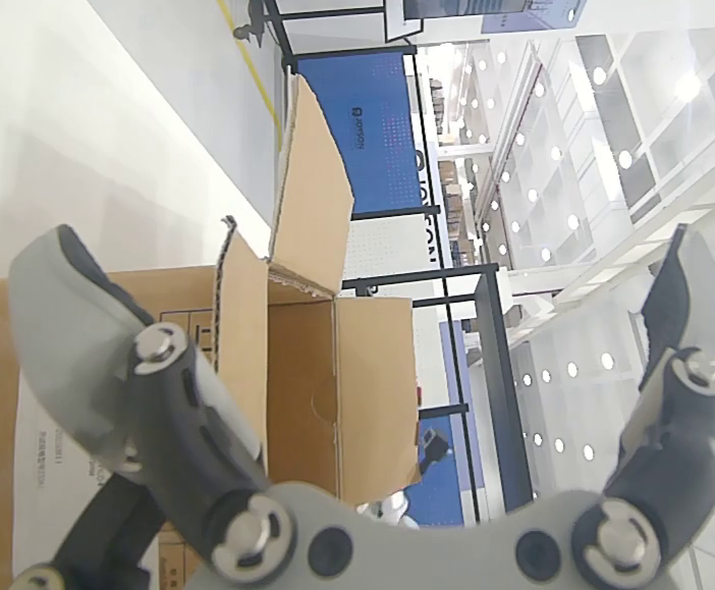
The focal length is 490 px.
The point at (121, 131) sits 0.43 m from the camera.
The estimated distance from the point at (571, 389) to the point at (121, 131) is 6.69 m.
Measured point to point, the point at (597, 218) and the point at (477, 100) are 2.04 m apart.
